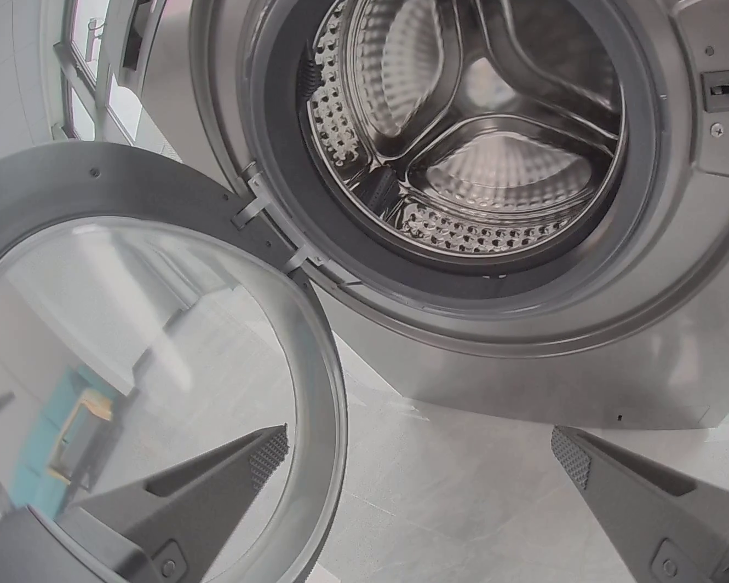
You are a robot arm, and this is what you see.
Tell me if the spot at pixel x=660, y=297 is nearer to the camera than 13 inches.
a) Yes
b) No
a) Yes
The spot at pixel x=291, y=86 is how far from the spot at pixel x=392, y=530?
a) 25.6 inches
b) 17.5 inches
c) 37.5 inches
a) 25.6 inches
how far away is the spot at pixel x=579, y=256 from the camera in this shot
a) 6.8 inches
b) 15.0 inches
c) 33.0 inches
a) 6.8 inches
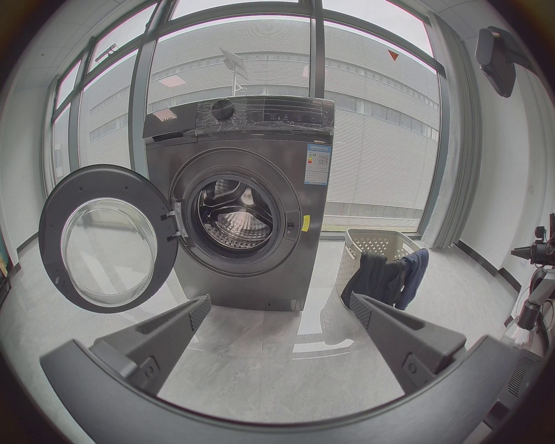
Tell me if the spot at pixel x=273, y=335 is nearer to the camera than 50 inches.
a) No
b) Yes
b) Yes
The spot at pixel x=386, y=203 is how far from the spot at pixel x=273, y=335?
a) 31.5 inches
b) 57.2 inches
b) 57.2 inches
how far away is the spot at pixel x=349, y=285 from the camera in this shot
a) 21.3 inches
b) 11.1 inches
a) 21.3 inches
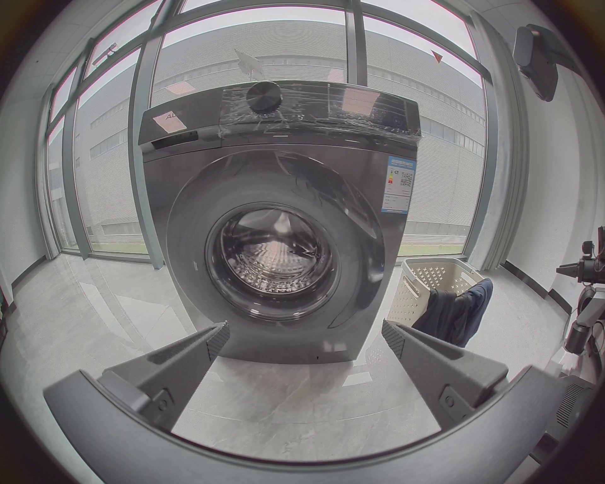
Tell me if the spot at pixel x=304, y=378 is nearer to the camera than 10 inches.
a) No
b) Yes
a) No
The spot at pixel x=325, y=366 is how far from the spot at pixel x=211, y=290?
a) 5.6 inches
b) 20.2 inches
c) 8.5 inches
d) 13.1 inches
b) 20.2 inches
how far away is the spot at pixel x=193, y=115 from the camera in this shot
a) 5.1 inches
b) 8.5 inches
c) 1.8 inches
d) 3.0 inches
b) 8.5 inches
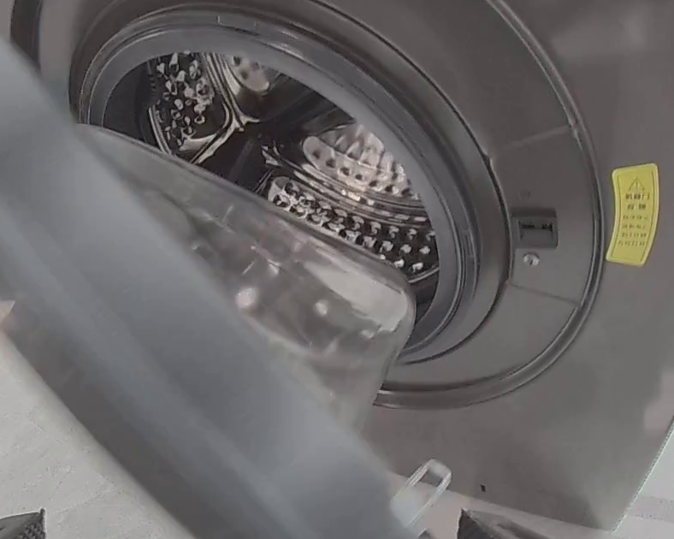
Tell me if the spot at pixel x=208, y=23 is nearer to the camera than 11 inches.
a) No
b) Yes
b) Yes
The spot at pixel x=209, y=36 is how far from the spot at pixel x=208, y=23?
0.3 inches
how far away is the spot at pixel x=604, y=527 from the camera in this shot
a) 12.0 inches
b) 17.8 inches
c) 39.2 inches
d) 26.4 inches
b) 17.8 inches
